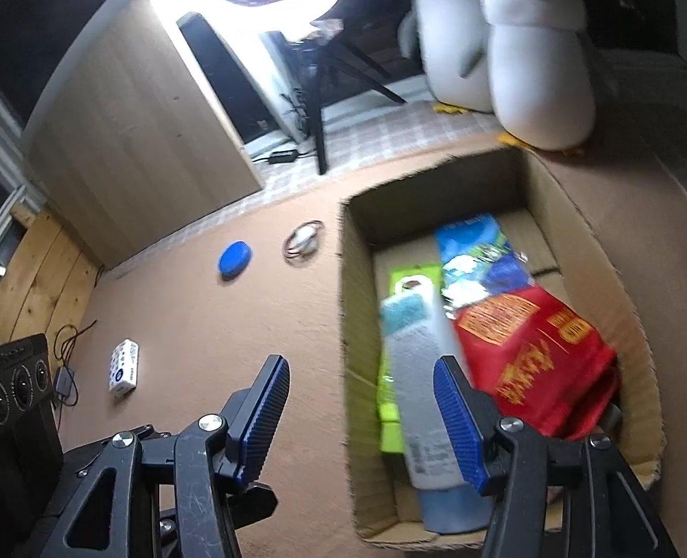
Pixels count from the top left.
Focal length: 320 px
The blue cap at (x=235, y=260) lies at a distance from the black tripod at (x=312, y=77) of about 10.4 in.
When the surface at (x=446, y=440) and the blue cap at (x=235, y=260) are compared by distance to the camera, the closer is the surface at (x=446, y=440).
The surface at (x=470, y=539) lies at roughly 4.0 in from the camera.
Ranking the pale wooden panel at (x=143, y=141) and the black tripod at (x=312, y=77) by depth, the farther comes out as the pale wooden panel.
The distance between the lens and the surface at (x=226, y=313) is 14.1 in.
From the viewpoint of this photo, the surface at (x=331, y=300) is 11.7 in away.
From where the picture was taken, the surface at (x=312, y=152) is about 19.1 in away.
